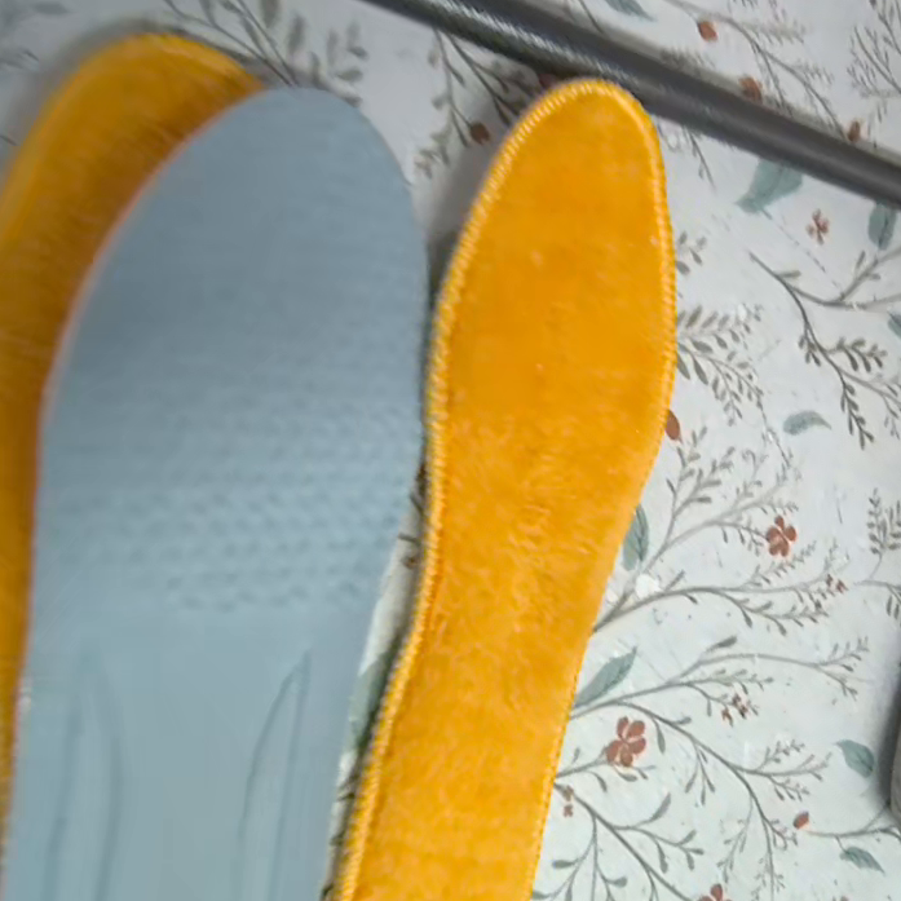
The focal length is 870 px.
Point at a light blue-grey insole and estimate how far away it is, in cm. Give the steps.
Location: (234, 380)
Opposite edges: (25, 665), (350, 705)
Apparent size = √((350 − 25)² + (705 − 665)²) = 327 px
Physical size ≈ 7.0 cm
Distance = focal length × physical size / apparent size = 870 × 7.0 / 327 = 18.6 cm
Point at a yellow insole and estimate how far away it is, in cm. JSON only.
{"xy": [553, 338], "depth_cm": 23.6}
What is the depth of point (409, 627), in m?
0.224
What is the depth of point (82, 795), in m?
0.173
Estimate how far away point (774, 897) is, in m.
0.303
